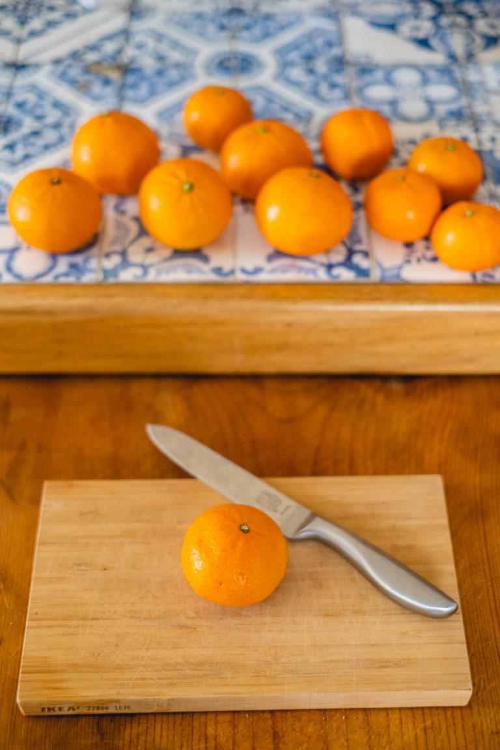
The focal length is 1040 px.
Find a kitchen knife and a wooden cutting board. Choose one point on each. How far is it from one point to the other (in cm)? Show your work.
Kitchen knife: at (301, 521), depth ≈ 63.0 cm
Wooden cutting board: at (217, 648), depth ≈ 60.0 cm
Offset across the image ≈ 8.6 cm
Depth offset = 63.0 - 60.0 = 3.0 cm
Total distance = √(offset across the image² + depth offset²) = √(8.6² + 3.0²) = 9.1 cm
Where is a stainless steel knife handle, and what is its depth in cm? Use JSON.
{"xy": [381, 570], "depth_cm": 60.4}
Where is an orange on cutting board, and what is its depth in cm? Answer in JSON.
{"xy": [234, 555], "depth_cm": 57.6}
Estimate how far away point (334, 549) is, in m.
0.626
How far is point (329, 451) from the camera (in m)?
0.699
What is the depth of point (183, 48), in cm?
84.4
